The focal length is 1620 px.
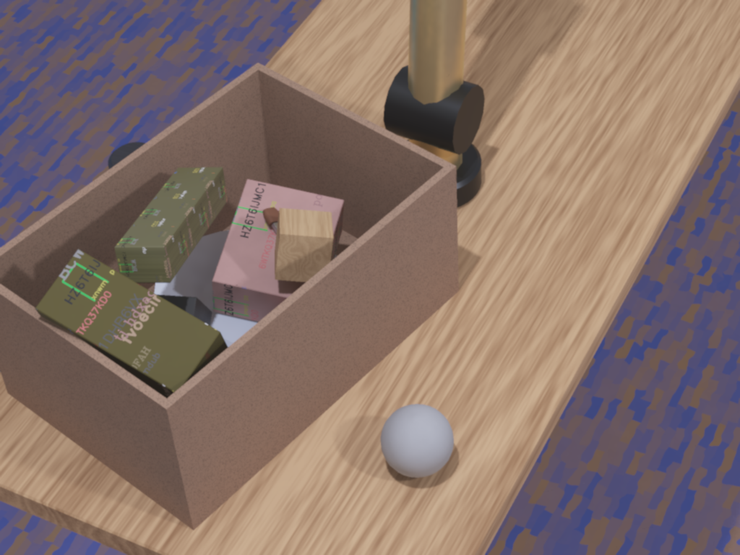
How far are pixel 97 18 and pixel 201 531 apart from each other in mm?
2344

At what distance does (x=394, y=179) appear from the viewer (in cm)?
160.0

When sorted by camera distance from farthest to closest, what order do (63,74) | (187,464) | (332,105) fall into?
(63,74)
(332,105)
(187,464)

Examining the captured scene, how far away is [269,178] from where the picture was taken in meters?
1.75

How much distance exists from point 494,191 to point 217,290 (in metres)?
0.35

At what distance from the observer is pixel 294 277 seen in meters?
1.53

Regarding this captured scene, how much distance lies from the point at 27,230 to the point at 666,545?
1.39 metres

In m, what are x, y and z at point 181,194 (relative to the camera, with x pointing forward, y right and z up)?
(1.519, -0.176, 0.078)

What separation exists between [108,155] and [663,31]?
1.61 meters

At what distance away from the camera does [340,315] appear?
1492 mm

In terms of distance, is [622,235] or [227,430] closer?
[227,430]

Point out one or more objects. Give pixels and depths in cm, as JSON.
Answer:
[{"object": "block", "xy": [302, 243], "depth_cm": 151.3}]

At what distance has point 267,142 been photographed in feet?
5.65

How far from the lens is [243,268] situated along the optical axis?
156.7 cm

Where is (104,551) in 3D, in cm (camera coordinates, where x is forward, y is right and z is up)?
(260.5, -42.6, -43.9)

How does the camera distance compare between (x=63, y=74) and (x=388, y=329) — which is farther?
(x=63, y=74)

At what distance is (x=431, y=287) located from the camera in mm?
1605

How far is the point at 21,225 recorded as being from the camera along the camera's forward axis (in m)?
3.15
